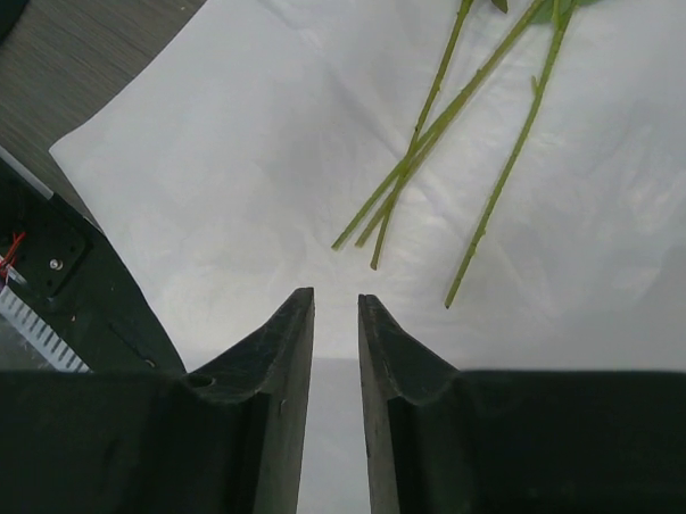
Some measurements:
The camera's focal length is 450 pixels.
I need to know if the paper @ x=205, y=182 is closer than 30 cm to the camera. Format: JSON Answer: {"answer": false}
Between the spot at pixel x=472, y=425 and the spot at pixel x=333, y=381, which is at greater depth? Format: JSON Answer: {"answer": "spot at pixel x=333, y=381"}
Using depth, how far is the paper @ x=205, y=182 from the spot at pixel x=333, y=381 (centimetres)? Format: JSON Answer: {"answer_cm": 20.6}
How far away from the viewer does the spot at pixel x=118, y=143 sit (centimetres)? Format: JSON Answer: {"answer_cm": 41.7}
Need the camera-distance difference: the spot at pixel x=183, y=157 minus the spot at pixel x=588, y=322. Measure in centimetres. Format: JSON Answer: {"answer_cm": 7.8}
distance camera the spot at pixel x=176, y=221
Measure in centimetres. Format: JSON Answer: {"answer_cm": 40.0}
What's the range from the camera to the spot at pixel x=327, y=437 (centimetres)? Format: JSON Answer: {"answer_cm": 36.3}
